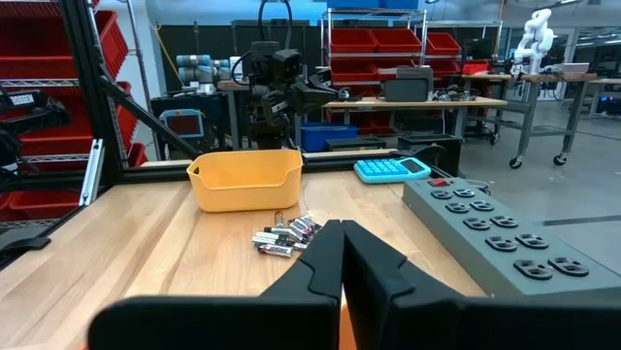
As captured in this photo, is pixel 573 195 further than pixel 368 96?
No

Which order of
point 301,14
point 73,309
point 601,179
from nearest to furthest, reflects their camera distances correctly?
point 73,309 → point 601,179 → point 301,14

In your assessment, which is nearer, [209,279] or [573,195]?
[209,279]

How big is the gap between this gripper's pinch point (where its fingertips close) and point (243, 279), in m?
0.307

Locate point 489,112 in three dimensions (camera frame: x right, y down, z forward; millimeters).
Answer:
(2457, -877, 4319)

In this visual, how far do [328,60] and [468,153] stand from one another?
206.0cm

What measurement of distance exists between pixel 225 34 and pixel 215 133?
157.1cm

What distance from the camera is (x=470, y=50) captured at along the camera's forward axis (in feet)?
13.629

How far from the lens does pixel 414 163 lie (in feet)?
2.378

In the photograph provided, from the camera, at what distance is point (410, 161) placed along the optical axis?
0.742m

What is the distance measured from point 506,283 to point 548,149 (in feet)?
14.978

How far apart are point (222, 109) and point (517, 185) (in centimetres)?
271.8

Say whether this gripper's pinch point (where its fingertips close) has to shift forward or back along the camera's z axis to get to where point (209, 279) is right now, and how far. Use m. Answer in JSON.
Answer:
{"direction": "forward", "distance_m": 0.274}

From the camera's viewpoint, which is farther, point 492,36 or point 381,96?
point 492,36

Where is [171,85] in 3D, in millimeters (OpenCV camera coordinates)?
(-1570, -1020, 3526)

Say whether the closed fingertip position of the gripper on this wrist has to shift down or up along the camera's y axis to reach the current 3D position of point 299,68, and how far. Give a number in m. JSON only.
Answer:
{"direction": "up", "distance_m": 0.225}

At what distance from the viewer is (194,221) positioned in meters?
0.532

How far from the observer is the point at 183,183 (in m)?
0.712

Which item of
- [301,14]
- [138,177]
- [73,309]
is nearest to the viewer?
[73,309]

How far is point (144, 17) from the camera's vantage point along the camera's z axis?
3404mm

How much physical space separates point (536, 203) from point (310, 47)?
2705mm

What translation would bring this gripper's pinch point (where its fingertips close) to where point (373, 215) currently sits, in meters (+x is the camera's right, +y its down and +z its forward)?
(0.096, 0.049, 0.433)

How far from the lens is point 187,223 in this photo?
0.528 metres

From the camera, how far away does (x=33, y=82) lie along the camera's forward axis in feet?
4.504

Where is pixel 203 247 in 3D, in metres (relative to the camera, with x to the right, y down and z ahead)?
(-0.155, 0.102, 0.454)

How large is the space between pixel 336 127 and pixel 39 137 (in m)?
2.056

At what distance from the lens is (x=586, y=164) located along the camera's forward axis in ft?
11.106
